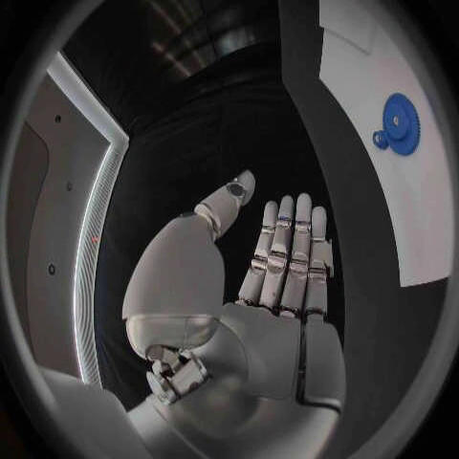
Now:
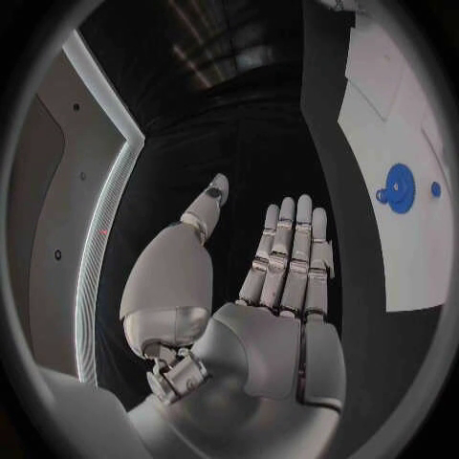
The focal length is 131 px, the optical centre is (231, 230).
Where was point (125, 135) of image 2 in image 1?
[109, 138]
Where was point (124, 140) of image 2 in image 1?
[108, 143]
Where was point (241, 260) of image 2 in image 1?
[232, 248]
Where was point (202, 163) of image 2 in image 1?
[187, 154]
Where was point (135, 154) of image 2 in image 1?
[120, 156]
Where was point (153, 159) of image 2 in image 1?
[138, 158]
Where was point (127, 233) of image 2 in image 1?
[118, 237]
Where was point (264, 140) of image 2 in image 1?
[249, 121]
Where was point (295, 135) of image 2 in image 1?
[282, 113]
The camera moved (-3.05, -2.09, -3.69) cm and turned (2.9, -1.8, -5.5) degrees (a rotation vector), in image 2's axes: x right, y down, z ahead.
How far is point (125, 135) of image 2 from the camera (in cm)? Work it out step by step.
In image 1: (109, 138)
Lens distortion: too large to triangulate
Depth ≈ 115.1 cm
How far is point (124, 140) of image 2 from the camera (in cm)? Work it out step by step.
In image 1: (108, 143)
Lens distortion: too large to triangulate
Depth ≈ 115.2 cm
